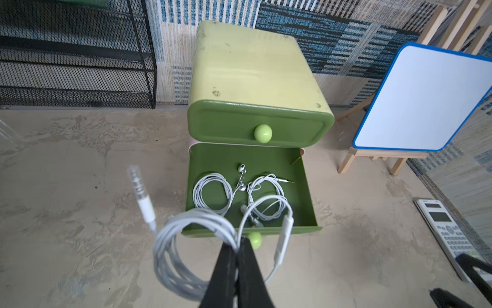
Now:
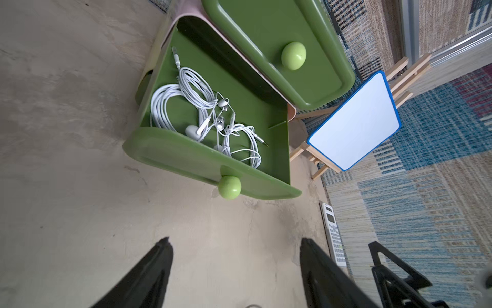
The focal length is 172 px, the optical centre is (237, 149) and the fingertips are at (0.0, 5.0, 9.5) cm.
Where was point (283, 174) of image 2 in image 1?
[310, 207]
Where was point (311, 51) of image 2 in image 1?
[276, 122]
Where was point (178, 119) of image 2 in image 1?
[213, 199]
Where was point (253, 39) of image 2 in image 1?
[232, 136]
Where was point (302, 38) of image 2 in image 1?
[262, 121]
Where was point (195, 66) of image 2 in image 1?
[213, 160]
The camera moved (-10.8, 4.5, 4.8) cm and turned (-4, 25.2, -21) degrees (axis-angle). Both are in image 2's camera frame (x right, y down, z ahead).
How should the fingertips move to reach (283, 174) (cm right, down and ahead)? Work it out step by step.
Same point in image 1: (310, 207)
Lens distortion: small
With the camera's turn undone = (310, 207) rotated by (4, -25.2, 21) degrees = (210, 198)
Parallax in x = 210 − 283 = -73 px
Pixels from centre = 210 − 237 = -27 px
Depth = (focal length × move right − pixels from centre × move ahead) / parallax = (172 × (-10.8) − (-27) × 4.8) / (-73) = (-1857.6 − (-129.6)) / (-73) = -1728 / (-73) = 23.7 cm
Right of the camera ≈ 6.3 cm
Down from the camera ≈ 3.2 cm
From the fingertips = (right, down, depth) − fingertips = (6.3, 3.2, 23.7) − (0.0, 5.0, 9.5) = (6.3, -1.8, 14.2) cm
Between the fingers? no
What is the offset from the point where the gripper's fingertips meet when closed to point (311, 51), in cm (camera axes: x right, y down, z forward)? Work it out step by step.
Same point in image 1: (276, 122)
Lens distortion: small
With the camera's turn undone = (276, 122) rotated by (4, -25.2, 21) degrees = (210, 112)
Parallax in x = 210 − 311 = -101 px
Pixels from centre = 210 − 237 = -27 px
Depth = (focal length × move right − pixels from centre × move ahead) / parallax = (172 × (-10.8) − (-27) × 4.8) / (-101) = (-1857.6 − (-129.6)) / (-101) = -1728 / (-101) = 17.1 cm
Right of the camera ≈ 7.3 cm
Down from the camera ≈ -9.2 cm
From the fingertips = (right, down, depth) − fingertips = (7.3, -9.2, 17.1) − (0.0, 5.0, 9.5) = (7.3, -14.2, 7.6) cm
Between the fingers? no
